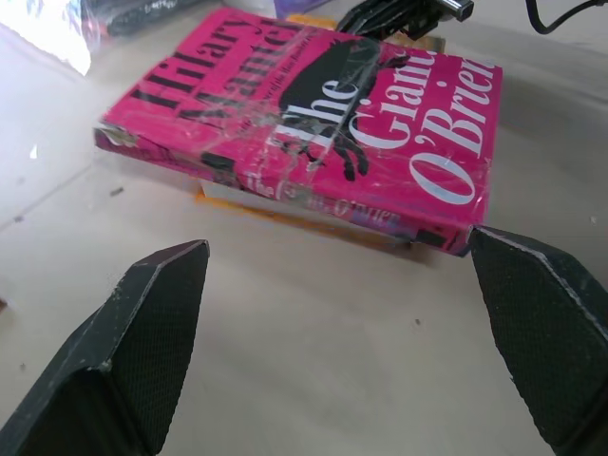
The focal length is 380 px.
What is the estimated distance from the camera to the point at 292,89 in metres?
0.224

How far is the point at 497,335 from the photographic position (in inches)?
3.46

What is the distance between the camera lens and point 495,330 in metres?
0.089

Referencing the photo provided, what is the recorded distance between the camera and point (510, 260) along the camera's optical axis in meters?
0.081

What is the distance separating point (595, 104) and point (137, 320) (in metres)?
0.394

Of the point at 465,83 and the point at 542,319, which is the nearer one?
the point at 542,319

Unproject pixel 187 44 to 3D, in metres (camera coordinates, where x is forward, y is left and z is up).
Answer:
(0.253, 0.079, 0.127)

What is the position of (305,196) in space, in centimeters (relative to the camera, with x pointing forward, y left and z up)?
(18.4, -0.1, 1.6)

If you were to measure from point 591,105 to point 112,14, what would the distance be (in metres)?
0.432

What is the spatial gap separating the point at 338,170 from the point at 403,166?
0.109ft

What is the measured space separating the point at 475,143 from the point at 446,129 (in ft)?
0.056

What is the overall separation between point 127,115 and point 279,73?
9.3cm

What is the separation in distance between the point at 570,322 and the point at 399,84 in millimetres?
198

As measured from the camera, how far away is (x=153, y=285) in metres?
0.068

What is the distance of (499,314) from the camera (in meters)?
0.087

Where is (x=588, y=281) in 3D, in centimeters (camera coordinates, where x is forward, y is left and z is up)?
(6.6, -5.1, -0.9)

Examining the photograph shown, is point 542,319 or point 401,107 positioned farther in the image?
point 401,107

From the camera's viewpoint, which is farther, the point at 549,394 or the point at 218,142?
the point at 218,142

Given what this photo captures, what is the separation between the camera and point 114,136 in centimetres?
20.7

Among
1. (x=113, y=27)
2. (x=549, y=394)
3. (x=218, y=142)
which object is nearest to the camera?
(x=549, y=394)

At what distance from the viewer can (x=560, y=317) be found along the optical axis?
66 mm

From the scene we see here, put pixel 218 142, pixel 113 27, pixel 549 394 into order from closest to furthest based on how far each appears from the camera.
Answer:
pixel 549 394 → pixel 218 142 → pixel 113 27

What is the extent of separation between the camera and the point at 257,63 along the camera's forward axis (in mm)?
240
